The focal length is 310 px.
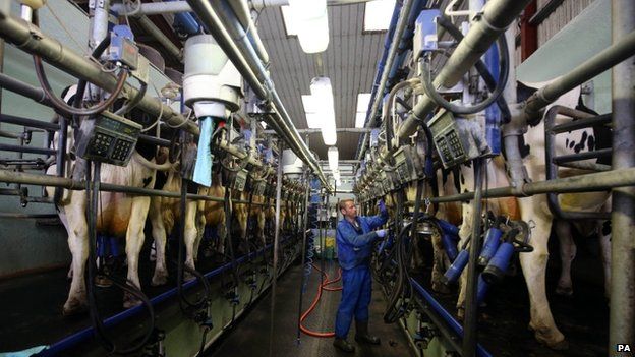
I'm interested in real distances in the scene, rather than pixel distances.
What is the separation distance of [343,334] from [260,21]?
3.90 metres

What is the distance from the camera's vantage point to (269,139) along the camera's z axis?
191 inches

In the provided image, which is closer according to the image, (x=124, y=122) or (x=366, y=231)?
(x=124, y=122)

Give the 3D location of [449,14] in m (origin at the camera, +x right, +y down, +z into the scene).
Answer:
(0.60, -0.74, 1.40)

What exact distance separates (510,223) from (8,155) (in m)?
4.15

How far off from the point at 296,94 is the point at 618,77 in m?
6.13

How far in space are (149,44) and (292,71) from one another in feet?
7.51

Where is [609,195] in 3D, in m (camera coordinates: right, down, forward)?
(1.87, 0.11, 1.98)

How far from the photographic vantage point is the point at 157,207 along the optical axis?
277cm

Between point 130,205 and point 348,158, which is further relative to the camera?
point 348,158

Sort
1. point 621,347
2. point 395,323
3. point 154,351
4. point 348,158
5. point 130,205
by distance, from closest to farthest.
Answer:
point 621,347 → point 154,351 → point 130,205 → point 395,323 → point 348,158

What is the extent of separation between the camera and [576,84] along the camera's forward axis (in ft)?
3.29

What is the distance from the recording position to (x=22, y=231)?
2949 millimetres

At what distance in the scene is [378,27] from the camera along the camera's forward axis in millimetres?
4148

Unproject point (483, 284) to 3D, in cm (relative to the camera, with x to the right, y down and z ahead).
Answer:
(78, 50, 145)

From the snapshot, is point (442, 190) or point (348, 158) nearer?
point (442, 190)

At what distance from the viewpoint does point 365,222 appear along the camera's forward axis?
3.81m

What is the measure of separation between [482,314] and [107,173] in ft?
9.09

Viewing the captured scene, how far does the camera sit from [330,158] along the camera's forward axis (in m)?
7.49

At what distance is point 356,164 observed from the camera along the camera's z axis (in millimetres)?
9938

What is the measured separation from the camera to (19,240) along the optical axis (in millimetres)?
2908

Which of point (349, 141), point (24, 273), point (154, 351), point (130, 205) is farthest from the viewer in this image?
point (349, 141)

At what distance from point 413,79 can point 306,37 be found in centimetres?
76
